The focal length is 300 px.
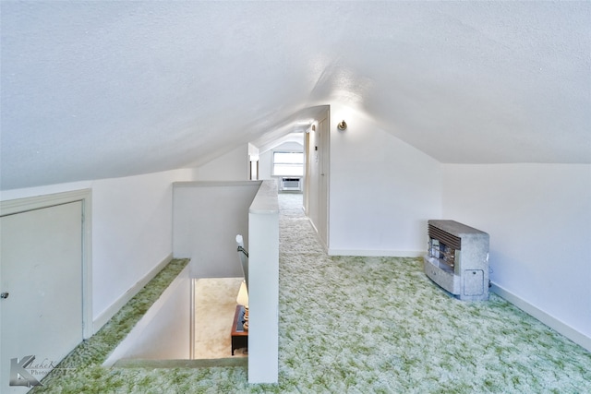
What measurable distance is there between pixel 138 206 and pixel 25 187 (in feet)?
3.88

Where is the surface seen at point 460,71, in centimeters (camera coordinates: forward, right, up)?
(159, 88, 67)

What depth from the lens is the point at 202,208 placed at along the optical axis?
12.1 feet

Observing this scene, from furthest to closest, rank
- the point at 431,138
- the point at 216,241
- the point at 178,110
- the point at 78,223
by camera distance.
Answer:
1. the point at 216,241
2. the point at 431,138
3. the point at 78,223
4. the point at 178,110

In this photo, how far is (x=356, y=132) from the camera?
12.2 ft

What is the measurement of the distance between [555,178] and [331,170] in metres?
2.16

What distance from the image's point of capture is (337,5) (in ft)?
3.95

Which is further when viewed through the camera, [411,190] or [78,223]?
[411,190]

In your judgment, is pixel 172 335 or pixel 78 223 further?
pixel 172 335

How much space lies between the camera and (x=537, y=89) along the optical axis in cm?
145

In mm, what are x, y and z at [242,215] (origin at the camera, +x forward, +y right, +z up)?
(3730, -665, -231)

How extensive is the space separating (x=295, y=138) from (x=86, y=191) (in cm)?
828

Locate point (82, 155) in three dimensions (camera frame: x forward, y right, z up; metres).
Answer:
(1.40, -1.00, 0.20)

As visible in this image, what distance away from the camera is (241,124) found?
285cm

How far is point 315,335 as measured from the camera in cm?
206

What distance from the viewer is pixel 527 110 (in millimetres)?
1658

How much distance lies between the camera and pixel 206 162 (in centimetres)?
466

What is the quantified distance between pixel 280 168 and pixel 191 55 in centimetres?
1035

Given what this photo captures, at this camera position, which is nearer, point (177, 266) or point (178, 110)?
point (178, 110)

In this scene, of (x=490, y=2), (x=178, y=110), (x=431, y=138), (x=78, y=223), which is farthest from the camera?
(x=431, y=138)

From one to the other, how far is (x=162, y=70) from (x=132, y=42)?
0.77 feet

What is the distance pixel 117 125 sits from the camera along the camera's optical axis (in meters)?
1.30

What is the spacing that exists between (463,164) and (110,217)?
11.2ft
